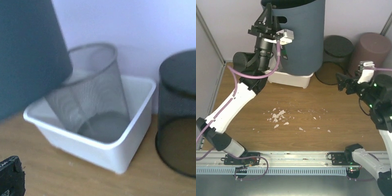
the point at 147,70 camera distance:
63 centimetres.
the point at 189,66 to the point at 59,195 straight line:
48 centimetres.
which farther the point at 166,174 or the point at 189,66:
The point at 166,174.
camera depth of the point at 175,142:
58 centimetres.
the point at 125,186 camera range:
52 centimetres.
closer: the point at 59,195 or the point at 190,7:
The point at 190,7.
